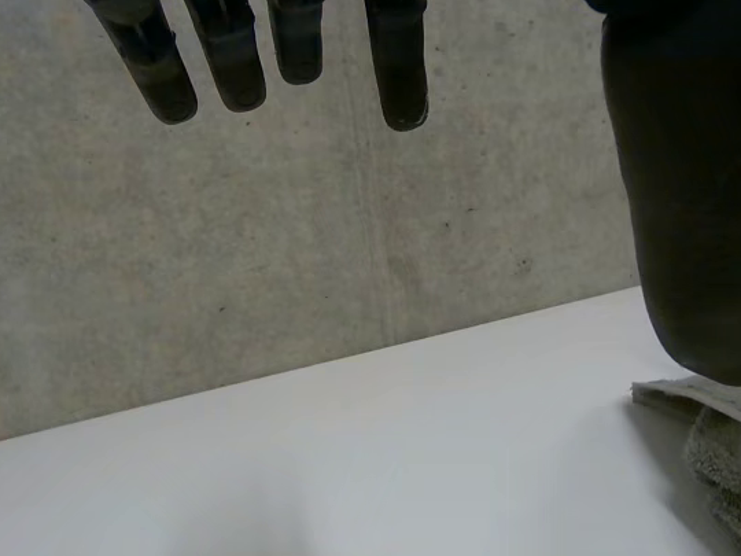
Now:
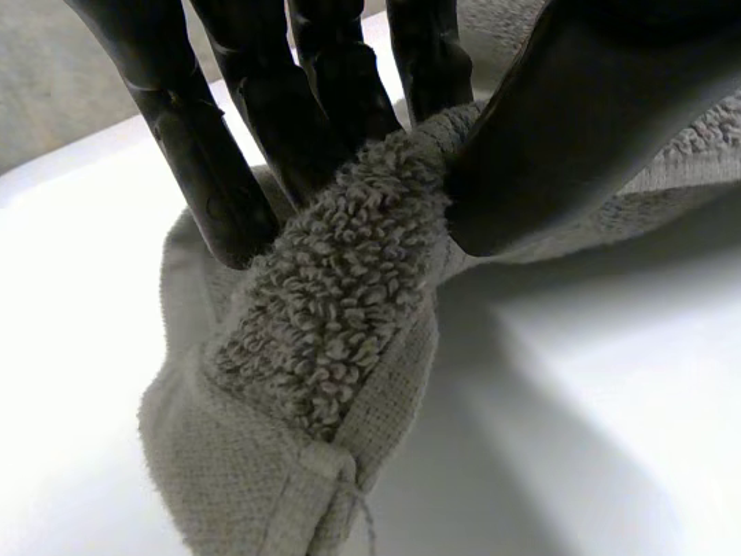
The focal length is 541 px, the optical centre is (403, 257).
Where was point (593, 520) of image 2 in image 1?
out of view
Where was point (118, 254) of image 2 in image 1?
out of view
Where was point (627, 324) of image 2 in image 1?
out of view
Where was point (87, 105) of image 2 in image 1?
[51, 402]
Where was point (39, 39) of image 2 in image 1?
[28, 342]
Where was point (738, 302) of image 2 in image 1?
out of view
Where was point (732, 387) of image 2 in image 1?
out of view
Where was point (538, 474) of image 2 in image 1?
out of view
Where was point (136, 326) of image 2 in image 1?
out of view
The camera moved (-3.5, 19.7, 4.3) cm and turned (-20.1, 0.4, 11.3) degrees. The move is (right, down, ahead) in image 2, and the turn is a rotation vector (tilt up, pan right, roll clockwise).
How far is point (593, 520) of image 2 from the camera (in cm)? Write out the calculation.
Match in image 1: out of view, so can't triangulate
Estimated depth: about 16.9 cm
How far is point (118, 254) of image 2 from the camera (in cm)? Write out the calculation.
Match in image 1: out of view, so can't triangulate
Estimated depth: about 38.5 cm
